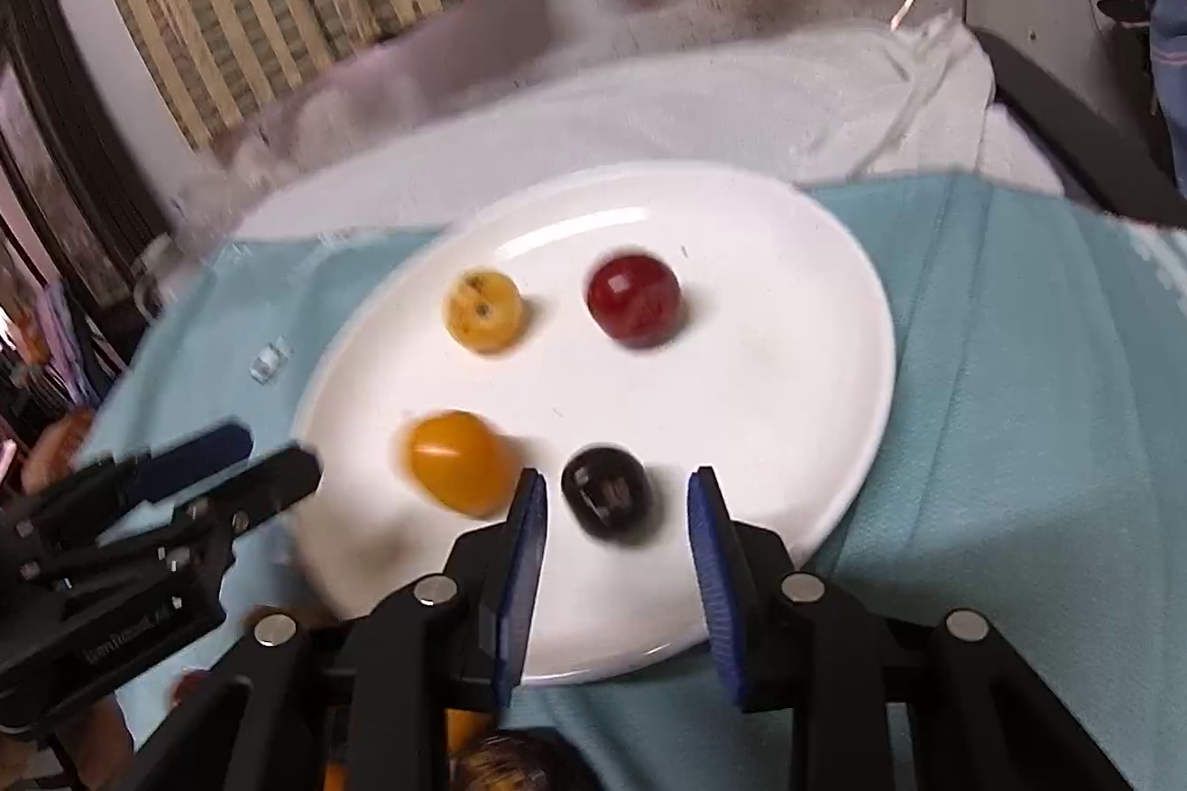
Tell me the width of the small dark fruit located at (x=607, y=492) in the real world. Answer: 2.6 centimeters
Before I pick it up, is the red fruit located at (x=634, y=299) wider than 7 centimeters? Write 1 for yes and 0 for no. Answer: 0
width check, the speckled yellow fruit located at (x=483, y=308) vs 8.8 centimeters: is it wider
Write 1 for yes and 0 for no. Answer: 0
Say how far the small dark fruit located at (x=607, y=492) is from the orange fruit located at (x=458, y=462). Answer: 5.2 centimeters
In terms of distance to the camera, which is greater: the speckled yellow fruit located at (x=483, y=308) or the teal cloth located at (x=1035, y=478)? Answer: the speckled yellow fruit
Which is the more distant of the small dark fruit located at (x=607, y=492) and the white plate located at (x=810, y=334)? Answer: the white plate
